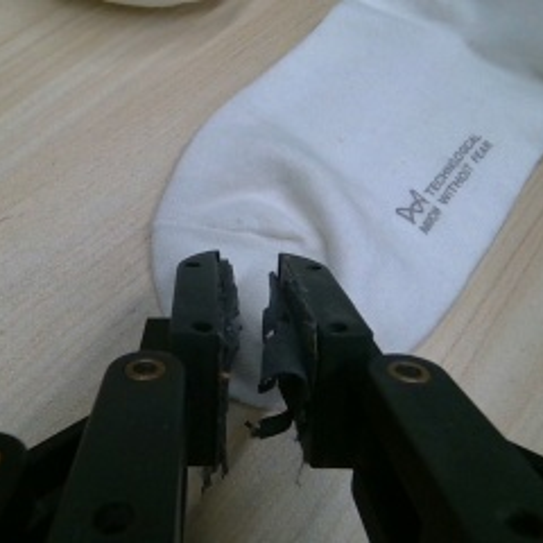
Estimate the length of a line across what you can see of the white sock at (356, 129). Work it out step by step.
Actual size ~ 8.1 cm
Edges: (277, 65), (491, 238)
Size in pixels = sqrt((491 - 277)**2 + (238 - 65)**2) = 275 px
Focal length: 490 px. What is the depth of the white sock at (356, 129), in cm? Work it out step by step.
Depth = focal length * actual size / size in pixels = 490 * 8.1 / 275 = 14.4 cm
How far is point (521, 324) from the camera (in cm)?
12.6
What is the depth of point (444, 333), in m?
0.12
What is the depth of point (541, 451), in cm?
11.2
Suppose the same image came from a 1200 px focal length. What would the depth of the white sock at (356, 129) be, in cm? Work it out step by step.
Depth = focal length * actual size / size in pixels = 1200 * 8.1 / 275 = 35.3 cm
